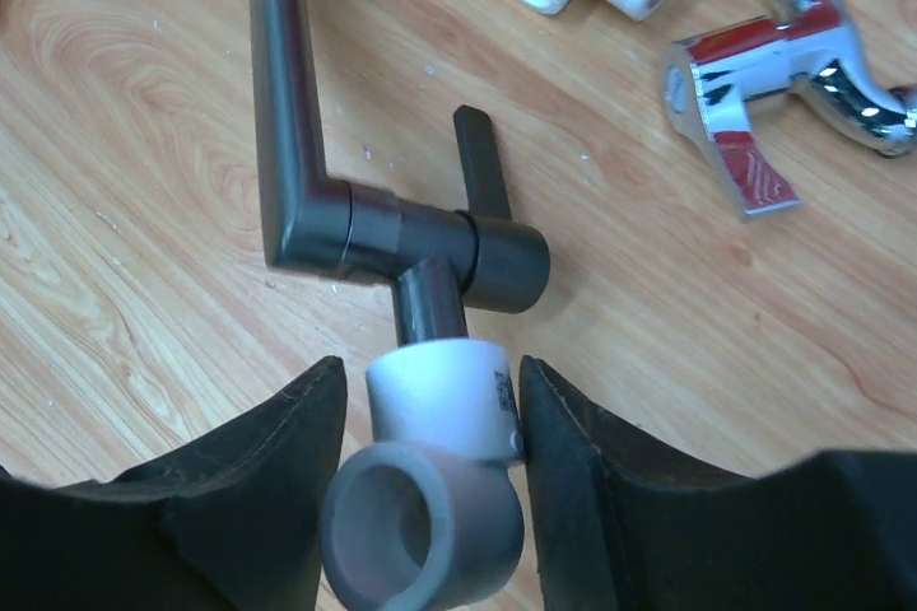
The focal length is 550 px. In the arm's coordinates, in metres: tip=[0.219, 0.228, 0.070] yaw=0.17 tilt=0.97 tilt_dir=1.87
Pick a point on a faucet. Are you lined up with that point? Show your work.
Faucet: pixel (787, 51)
Where the gripper would land, going straight down: (409, 368)
Error right in the picture ≈ 0.112 m
Error up in the picture ≈ 0.094 m
Picture right, in the arm's axes = (cos(yaw), sin(yaw)) = (cos(0.17), sin(0.17)) = (0.986, 0.169)
Picture up, in the arm's axes = (-sin(yaw), cos(yaw)) = (-0.169, 0.986)
Move = error right × picture right + error up × picture up = 0.112 × (0.986, 0.169) + 0.094 × (-0.169, 0.986) = (0.095, 0.112) m
New position = tip + move = (0.219, 0.228) + (0.095, 0.112) = (0.314, 0.340) m
Distance to move = √(0.095² + 0.112²) = 0.147 m
Lined up (within 0.02 m)? 0.147 ≥ 0.02, so no
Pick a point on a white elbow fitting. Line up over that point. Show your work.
White elbow fitting: pixel (434, 414)
Where the gripper would land, going straight down: (409, 368)
Error right in the picture ≈ 0.012 m
Error up in the picture ≈ -0.009 m
Picture right, in the arm's axes = (cos(yaw), sin(yaw)) = (cos(0.17), sin(0.17)) = (0.986, 0.169)
Picture up, in the arm's axes = (-sin(yaw), cos(yaw)) = (-0.169, 0.986)
Move = error right × picture right + error up × picture up = 0.012 × (0.986, 0.169) + (-0.009) × (-0.169, 0.986) = (0.013, -0.007) m
New position = tip + move = (0.219, 0.228) + (0.013, -0.007) = (0.232, 0.221) m
Distance to move = √(0.013² + (-0.007)²) = 0.015 m
Lined up to begin with (within 0.02 m)? 0.015 < 0.02, so yes
